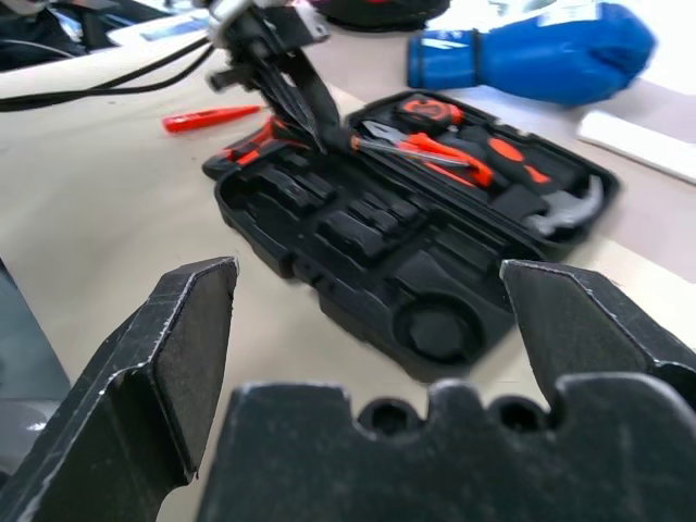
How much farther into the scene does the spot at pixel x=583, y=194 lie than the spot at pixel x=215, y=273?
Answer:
259 millimeters.
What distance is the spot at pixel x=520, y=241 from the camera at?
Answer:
300 millimeters.
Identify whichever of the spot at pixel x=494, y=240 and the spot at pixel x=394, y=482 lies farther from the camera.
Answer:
The spot at pixel x=494, y=240.
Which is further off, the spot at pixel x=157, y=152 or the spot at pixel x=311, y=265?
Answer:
The spot at pixel x=157, y=152.
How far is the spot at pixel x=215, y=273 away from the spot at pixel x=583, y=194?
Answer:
345 millimeters.
